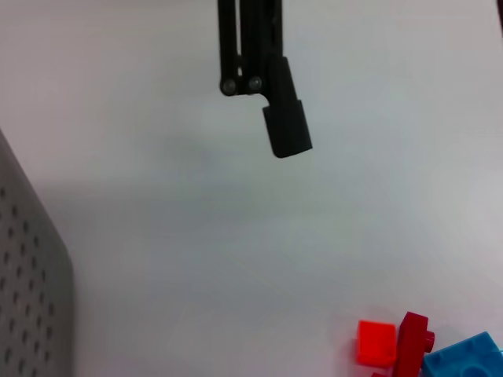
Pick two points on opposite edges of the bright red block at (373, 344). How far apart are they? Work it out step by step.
Actual size ≈ 1.7 cm
Endpoints: (357, 344), (396, 344)
Size in pixels = 396 − 357 = 39 px
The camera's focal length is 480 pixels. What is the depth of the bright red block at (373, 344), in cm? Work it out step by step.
Distance = focal length × actual size ÷ size in pixels = 480 × 1.7 ÷ 39 = 20.9 cm
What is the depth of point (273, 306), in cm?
23.1
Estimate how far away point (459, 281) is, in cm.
23.4
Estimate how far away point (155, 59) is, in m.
0.356
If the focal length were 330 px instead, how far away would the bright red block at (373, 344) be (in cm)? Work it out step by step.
Distance = focal length × actual size ÷ size in pixels = 330 × 1.7 ÷ 39 = 14.4 cm
